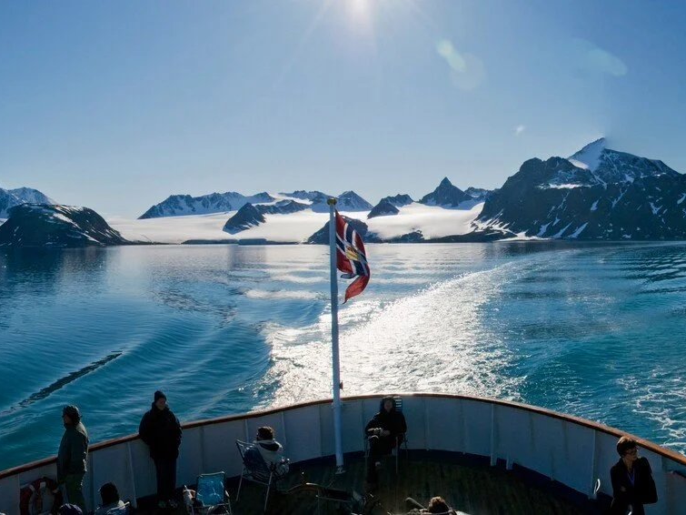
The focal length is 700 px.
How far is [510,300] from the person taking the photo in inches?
2141

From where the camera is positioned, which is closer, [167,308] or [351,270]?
[351,270]

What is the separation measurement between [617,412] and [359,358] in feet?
48.2

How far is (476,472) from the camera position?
37.6 feet

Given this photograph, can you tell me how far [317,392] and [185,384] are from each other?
619cm

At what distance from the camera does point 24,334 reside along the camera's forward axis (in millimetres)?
43975

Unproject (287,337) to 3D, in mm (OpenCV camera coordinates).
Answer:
(-2871, 4566, 41018)

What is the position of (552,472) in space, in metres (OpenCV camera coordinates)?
(3.33, 3.38, 10.67)

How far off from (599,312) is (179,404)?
95.0 feet

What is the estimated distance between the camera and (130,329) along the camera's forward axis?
45.4 m

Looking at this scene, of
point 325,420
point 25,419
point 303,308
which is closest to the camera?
point 325,420

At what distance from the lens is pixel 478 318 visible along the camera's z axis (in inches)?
1780

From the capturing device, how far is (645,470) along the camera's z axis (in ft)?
26.2

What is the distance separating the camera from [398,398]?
12185mm

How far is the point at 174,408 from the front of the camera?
87.4ft

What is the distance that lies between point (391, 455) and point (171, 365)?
2389 cm

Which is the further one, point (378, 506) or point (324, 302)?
point (324, 302)

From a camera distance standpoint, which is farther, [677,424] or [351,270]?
[677,424]

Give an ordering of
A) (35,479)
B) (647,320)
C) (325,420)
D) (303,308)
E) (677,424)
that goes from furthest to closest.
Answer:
(303,308)
(647,320)
(677,424)
(325,420)
(35,479)

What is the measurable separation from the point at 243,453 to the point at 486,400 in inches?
157

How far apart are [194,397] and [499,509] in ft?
64.3

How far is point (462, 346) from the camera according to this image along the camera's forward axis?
116 feet

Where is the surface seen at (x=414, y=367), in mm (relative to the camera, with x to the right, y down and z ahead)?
(3330, 4854, 30878)
